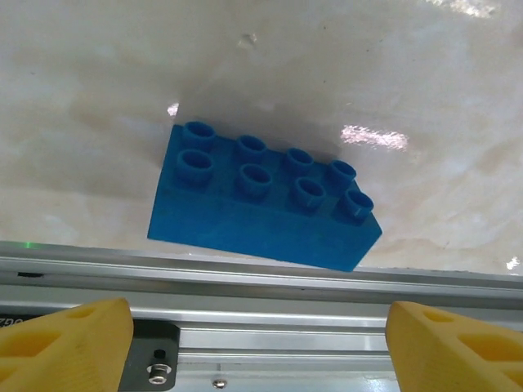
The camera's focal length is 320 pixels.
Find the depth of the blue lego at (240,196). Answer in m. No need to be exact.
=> 0.09m
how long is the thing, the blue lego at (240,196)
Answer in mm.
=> 60mm
